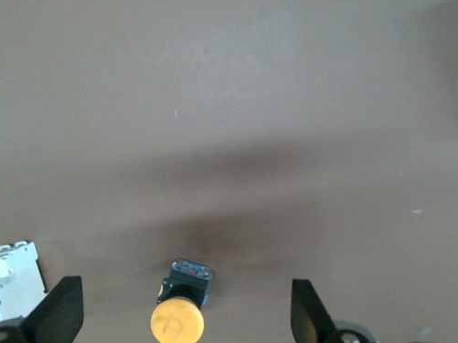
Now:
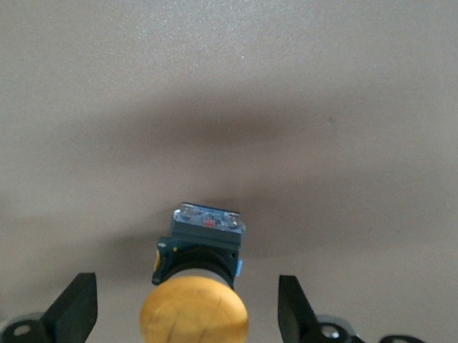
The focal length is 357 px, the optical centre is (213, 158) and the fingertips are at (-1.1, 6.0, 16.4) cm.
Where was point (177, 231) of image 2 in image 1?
[173, 275]
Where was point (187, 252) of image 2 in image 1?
[177, 288]
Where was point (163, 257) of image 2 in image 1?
[164, 289]
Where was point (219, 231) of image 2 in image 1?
[196, 278]
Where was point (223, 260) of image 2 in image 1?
[195, 294]
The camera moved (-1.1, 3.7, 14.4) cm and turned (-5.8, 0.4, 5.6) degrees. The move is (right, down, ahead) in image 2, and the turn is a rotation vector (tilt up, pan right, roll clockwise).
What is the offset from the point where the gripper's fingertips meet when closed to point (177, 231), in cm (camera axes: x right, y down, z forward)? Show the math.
Match in image 1: (173, 275)
Lens distortion: small
Without the rotation = (173, 275) rotated by (5.8, -0.4, -5.6) degrees = (181, 240)
Parallax in y = 240 - 231 = 9 px, too small to triangulate
Estimated depth ≈ 16.7 cm
Right of the camera = (x - centre x) · depth / focal length = (177 - 213) · 16.7 / 357 = -1.7 cm
Down from the camera = (y - centre y) · depth / focal length = (231 - 158) · 16.7 / 357 = 3.4 cm
Offset = (right, down, depth) - fingertips = (-1.7, 3.4, 16.7) - (-1.1, 6.0, 16.4) = (-0.6, -2.6, 0.3) cm
Is that point where the fingertips would close? no
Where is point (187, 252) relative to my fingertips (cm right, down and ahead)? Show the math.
Match in image 1: (177, 288)
Lens distortion: small
Without the rotation = (177, 288) rotated by (5.8, -0.4, -5.6) degrees = (186, 251)
Parallax in x = 186 - 187 = -1 px, too small to triangulate
Estimated depth ≈ 15.9 cm
Right of the camera = (x - centre x) · depth / focal length = (187 - 213) · 15.9 / 357 = -1.2 cm
Down from the camera = (y - centre y) · depth / focal length = (252 - 158) · 15.9 / 357 = 4.2 cm
Offset = (right, down, depth) - fingertips = (-1.2, 4.2, 15.9) - (-1.1, 6.0, 16.4) = (-0.1, -1.8, -0.5) cm
Is that point where the fingertips would close? no
